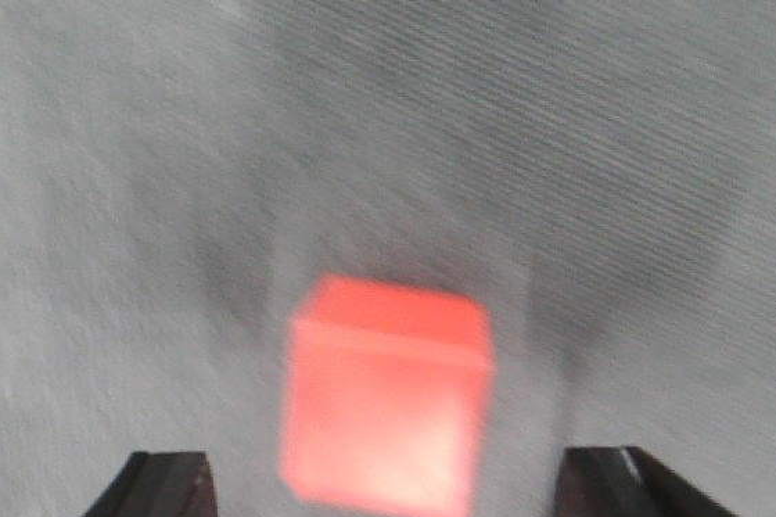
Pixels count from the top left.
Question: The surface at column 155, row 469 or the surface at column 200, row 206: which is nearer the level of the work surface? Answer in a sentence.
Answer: The surface at column 200, row 206 is lower.

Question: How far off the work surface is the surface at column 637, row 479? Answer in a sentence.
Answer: It's 4.6 centimetres up.

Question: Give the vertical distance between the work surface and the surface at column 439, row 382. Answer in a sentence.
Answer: It's 3.1 centimetres up.

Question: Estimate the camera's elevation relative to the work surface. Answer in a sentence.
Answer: It's 14.4 centimetres up.

